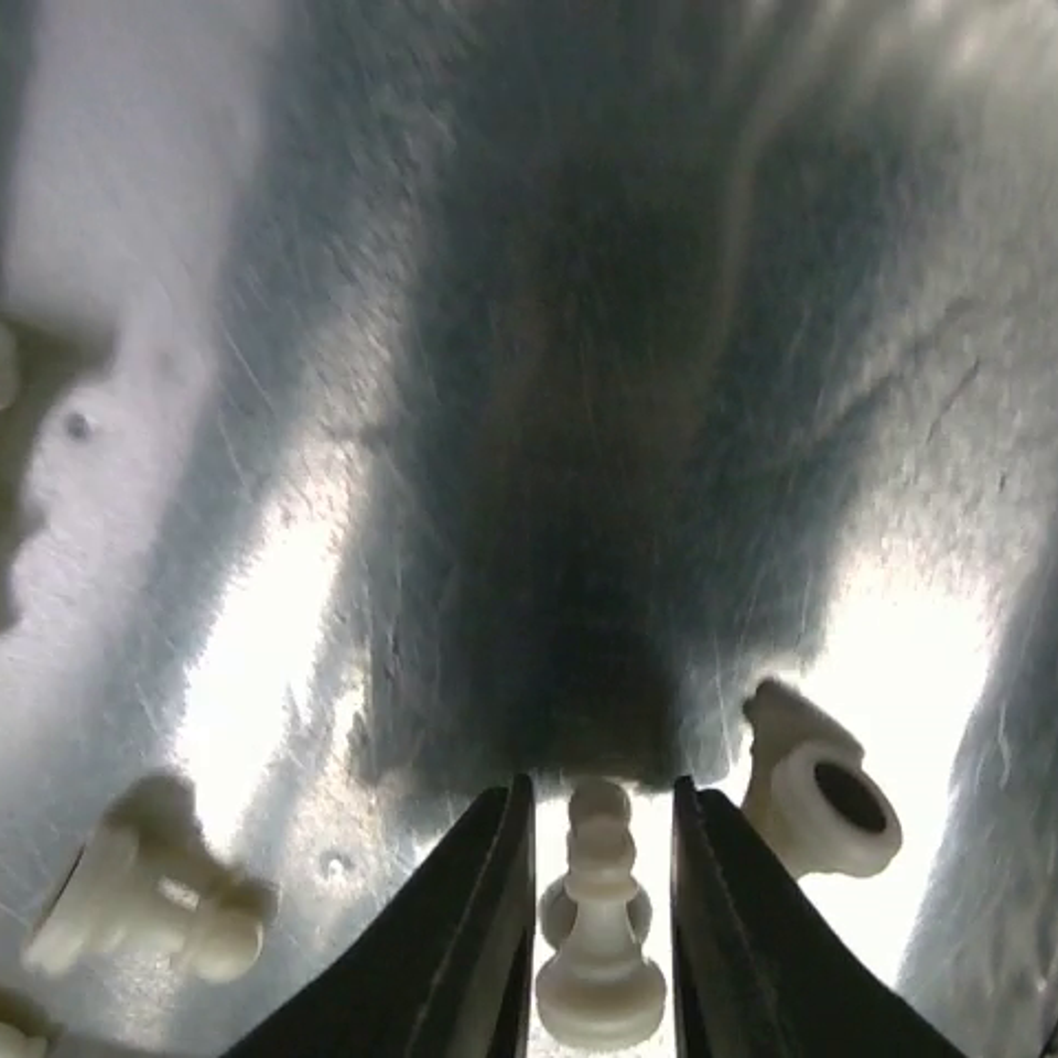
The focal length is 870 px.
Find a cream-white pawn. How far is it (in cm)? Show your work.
Location: (814, 805)
Opposite edges: (745, 704), (872, 873)
Size in the image = √((872 - 745)² + (873 - 704)²) = 211 px
Physical size ≈ 2.3 cm
Distance from the camera = focal length · physical size / size in the image = 870 · 2.3 / 211 = 9.5 cm
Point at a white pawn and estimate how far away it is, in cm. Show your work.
Location: (115, 904)
Opposite edges: (63, 889), (226, 982)
Size in the image = √((226 - 63)² + (982 - 889)²) = 188 px
Physical size ≈ 2.4 cm
Distance from the camera = focal length · physical size / size in the image = 870 · 2.4 / 188 = 11.1 cm
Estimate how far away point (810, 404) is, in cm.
9.4
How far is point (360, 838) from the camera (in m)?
0.107
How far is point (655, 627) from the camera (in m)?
0.101
